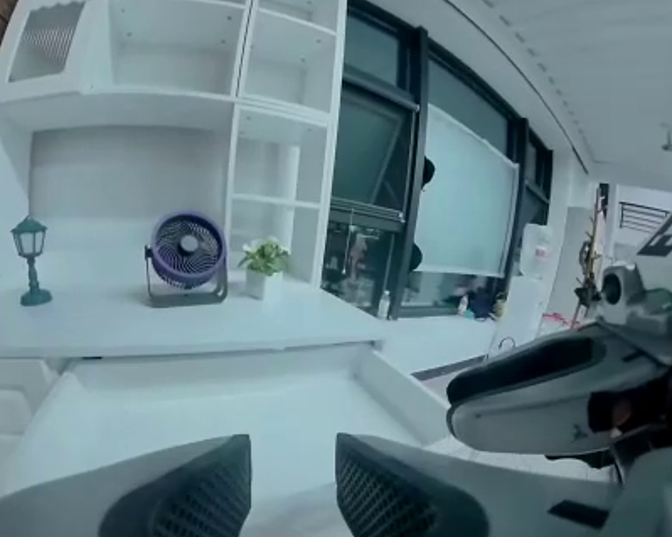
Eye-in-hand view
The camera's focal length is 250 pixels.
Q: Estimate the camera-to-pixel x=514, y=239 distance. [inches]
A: Roughly 103.0 inches from the viewpoint.
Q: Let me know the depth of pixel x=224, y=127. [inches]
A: Somewhere near 29.8 inches.
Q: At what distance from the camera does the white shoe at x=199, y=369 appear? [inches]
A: I don't see a white shoe.
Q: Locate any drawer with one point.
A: x=201, y=416
